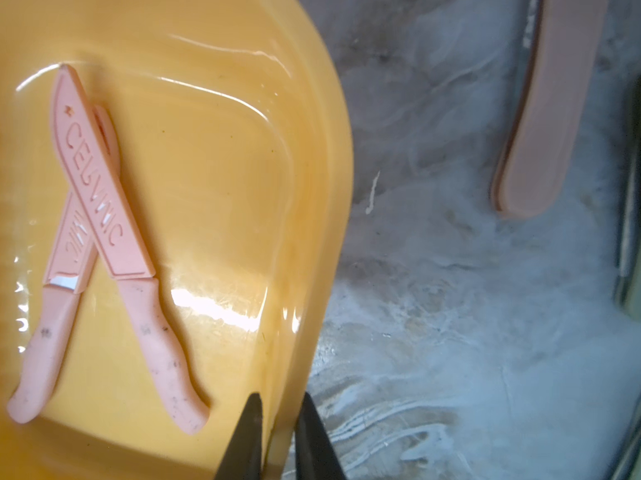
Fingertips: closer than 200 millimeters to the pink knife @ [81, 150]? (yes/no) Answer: yes
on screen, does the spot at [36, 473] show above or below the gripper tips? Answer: below
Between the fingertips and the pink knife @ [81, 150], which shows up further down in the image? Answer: the fingertips
